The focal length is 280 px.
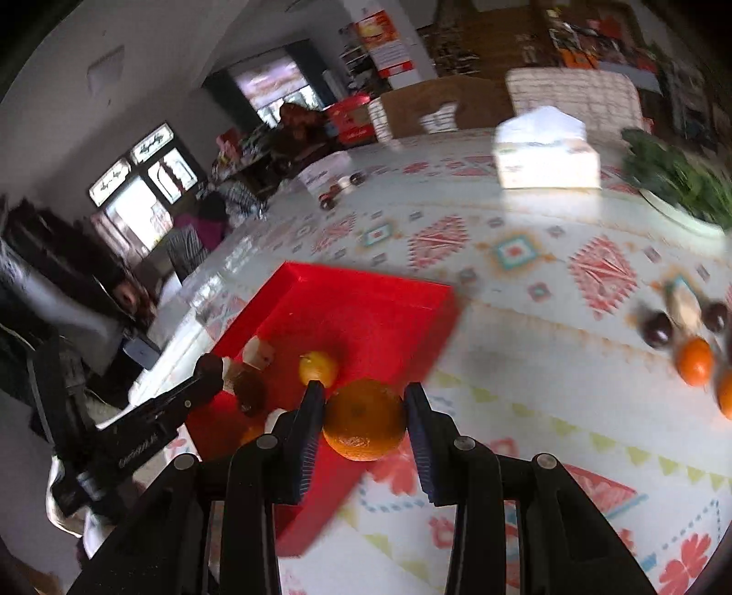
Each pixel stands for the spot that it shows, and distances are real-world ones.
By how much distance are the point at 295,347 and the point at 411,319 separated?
126 millimetres

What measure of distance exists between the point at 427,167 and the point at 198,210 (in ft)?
3.235

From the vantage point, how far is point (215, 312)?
45.3 centimetres

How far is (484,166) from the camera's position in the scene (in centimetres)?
37.3

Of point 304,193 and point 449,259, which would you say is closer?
point 449,259

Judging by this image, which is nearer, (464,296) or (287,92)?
(464,296)

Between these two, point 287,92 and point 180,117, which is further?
point 287,92

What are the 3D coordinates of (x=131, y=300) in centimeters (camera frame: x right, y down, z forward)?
(-71.0, -4.7, 65.4)

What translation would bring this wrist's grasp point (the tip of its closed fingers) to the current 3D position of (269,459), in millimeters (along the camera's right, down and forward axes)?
(-28, 5, -59)

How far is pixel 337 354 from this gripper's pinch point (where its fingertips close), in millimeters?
129

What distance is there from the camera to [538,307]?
193 millimetres

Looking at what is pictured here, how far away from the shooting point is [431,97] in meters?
0.662

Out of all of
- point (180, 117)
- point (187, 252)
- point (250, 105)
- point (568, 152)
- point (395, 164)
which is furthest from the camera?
point (250, 105)

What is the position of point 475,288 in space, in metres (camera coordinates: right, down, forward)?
(0.101, -0.025, 0.235)

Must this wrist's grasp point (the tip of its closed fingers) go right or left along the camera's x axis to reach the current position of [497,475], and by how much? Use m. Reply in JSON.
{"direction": "right", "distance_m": 0.035}

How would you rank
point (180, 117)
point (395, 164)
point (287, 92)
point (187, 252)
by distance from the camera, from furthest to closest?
point (287, 92) > point (180, 117) > point (187, 252) > point (395, 164)

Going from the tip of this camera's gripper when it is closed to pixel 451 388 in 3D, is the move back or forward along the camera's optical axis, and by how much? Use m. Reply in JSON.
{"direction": "forward", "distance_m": 0.060}

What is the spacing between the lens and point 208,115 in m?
3.774

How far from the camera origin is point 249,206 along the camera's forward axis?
111.9cm

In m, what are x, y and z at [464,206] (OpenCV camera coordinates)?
(0.132, -0.141, 0.324)

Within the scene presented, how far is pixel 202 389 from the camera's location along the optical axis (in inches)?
7.43

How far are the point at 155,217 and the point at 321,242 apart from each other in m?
5.291

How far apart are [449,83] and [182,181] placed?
17.161 feet

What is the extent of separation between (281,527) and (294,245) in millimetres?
420

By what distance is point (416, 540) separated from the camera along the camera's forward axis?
129 millimetres

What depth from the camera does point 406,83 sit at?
6.096 feet

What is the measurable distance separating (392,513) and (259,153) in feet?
13.039
